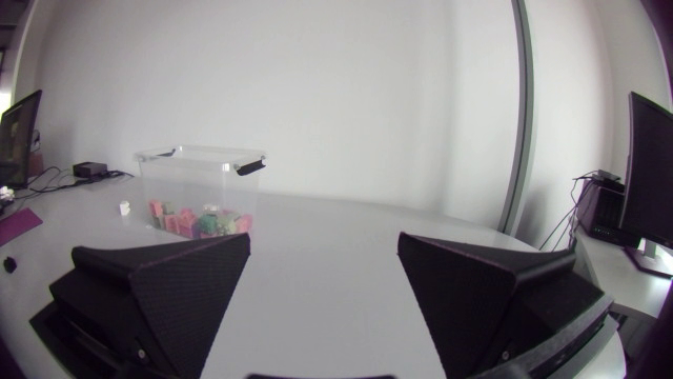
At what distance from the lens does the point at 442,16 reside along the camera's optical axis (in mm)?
660

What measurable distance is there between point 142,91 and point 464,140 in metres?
1.32

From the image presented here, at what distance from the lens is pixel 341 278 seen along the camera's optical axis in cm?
38.2

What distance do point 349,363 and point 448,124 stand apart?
2.562 feet

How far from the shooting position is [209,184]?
384mm

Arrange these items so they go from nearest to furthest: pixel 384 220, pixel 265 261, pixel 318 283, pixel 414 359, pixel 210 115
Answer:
pixel 414 359, pixel 318 283, pixel 265 261, pixel 384 220, pixel 210 115

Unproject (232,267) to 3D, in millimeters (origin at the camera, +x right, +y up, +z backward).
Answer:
(-36, -35, -83)

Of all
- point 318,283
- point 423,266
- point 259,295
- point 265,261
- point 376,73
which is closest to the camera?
point 423,266

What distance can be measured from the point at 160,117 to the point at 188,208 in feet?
2.08

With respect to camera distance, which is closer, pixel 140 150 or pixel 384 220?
pixel 384 220

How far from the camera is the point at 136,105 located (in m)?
0.78

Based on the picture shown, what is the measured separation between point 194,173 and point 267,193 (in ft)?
1.48

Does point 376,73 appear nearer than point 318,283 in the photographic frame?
No

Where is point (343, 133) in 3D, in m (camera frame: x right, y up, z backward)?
(0.054, 0.145, -0.776)

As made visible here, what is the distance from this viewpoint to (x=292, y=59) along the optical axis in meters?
0.73

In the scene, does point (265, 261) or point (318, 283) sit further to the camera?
point (265, 261)

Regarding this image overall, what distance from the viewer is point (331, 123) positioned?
771 millimetres

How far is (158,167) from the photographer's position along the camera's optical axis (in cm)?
39.1

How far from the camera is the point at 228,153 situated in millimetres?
547

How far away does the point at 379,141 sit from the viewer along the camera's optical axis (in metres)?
0.78

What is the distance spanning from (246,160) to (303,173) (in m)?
0.39

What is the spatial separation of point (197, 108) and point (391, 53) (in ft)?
2.38

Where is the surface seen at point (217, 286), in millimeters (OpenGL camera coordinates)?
(-38, -37, -70)
